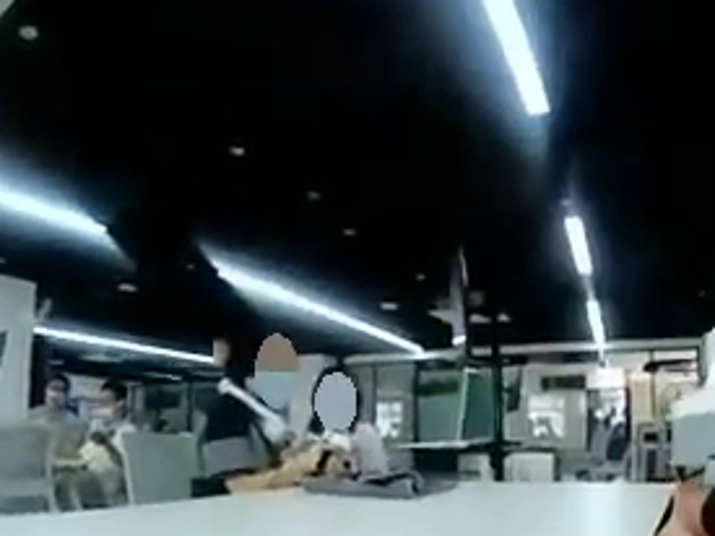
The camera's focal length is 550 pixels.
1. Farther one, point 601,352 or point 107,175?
point 601,352
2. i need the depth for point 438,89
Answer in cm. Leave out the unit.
282
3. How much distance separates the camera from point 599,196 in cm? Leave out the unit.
368
